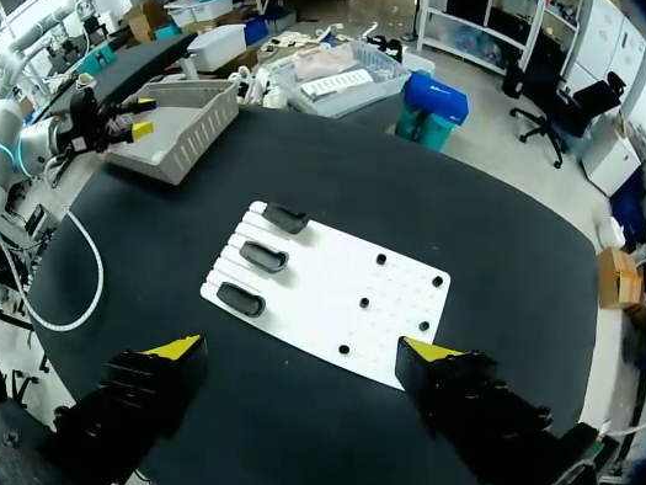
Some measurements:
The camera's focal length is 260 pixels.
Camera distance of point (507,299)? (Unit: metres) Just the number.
0.304

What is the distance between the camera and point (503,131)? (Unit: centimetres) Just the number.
159.6

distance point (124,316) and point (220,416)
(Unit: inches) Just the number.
8.5

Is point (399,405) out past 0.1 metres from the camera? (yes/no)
yes

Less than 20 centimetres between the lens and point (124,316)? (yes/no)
no

